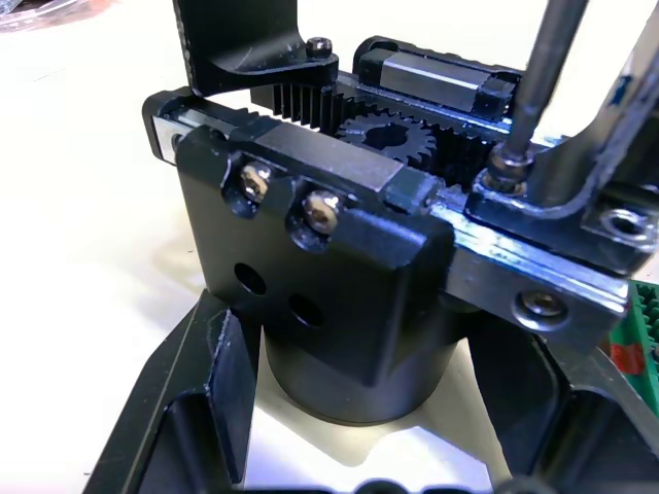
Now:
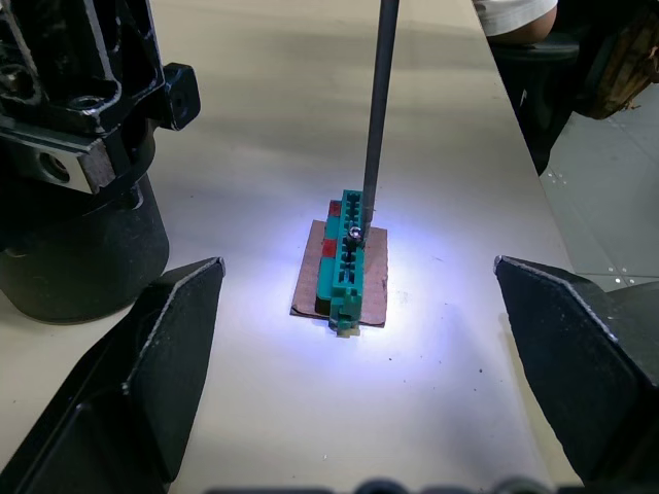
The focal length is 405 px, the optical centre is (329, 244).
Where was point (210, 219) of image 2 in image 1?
hidden
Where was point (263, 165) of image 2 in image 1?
hidden
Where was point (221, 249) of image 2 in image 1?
hidden
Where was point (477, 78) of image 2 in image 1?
out of view
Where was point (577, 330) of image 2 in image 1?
on the gripper
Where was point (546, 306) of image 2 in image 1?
on the gripper
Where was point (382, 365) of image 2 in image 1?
out of view
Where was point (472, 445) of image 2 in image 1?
out of view
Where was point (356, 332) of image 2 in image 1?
out of view
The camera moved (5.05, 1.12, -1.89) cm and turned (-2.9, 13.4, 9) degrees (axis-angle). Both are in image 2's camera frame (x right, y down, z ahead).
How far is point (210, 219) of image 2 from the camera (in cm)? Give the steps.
Match in image 1: hidden, so can't triangulate
Depth ~ 14.9 cm
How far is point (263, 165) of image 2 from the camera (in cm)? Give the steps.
Match in image 1: hidden, so can't triangulate
Depth ~ 17.5 cm
